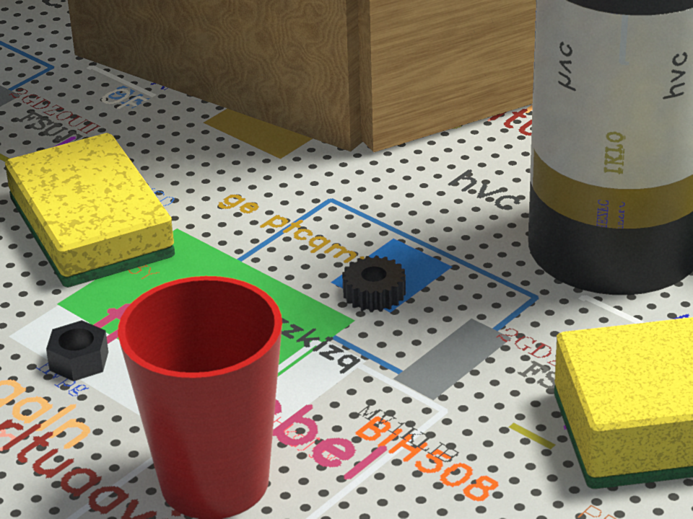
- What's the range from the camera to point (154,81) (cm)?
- 109.8 cm.
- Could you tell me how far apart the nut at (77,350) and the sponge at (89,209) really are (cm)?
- Approximately 10.0 cm.
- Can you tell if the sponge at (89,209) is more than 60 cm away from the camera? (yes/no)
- yes
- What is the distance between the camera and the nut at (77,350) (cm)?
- 87.8 cm or so.
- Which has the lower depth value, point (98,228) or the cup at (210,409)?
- The cup at (210,409), it seems.
